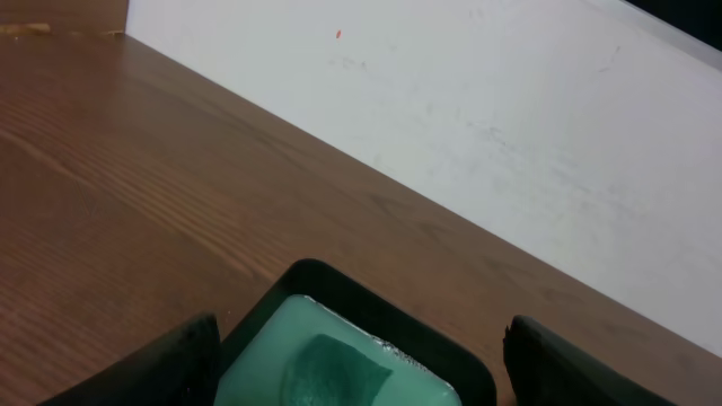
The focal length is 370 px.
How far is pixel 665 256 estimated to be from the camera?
0.577m

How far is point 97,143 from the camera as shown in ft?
1.233

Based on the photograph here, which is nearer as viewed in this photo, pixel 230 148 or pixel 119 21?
pixel 230 148

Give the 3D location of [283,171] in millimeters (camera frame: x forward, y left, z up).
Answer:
(493, 108, 42)

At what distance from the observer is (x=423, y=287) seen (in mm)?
423

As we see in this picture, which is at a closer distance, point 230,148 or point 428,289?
point 428,289

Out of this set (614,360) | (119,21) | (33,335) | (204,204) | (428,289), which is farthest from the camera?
(119,21)

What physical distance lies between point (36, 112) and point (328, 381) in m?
0.401

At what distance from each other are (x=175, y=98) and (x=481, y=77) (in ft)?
1.457

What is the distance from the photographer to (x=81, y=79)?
0.458 metres

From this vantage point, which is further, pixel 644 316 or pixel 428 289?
pixel 644 316

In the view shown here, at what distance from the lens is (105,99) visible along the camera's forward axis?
0.447 meters

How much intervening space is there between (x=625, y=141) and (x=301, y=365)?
21.38 inches

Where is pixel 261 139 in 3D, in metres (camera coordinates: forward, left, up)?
(0.540, 0.152, 0.095)

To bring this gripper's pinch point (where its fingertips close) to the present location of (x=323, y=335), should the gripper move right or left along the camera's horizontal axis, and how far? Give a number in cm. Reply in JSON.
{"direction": "left", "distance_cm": 2.9}

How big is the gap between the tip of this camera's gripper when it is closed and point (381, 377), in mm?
186

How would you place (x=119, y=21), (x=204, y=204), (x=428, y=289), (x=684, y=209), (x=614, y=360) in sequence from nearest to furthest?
(x=204, y=204), (x=428, y=289), (x=614, y=360), (x=684, y=209), (x=119, y=21)

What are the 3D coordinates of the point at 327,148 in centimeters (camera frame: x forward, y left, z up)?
(61.5, 6.1, 9.2)

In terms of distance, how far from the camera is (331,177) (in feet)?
1.757

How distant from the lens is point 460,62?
1.747 feet

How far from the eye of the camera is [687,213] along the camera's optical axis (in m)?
0.544

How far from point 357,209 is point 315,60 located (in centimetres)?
25.8

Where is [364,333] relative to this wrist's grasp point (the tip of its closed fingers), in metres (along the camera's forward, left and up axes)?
(0.221, -0.002, -0.078)

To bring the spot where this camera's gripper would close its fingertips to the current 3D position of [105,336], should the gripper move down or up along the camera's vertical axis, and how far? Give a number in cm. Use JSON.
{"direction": "down", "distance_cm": 5.1}

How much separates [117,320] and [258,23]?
49.4cm

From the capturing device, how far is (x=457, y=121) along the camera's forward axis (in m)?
0.567

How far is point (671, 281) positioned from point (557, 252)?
0.182 metres
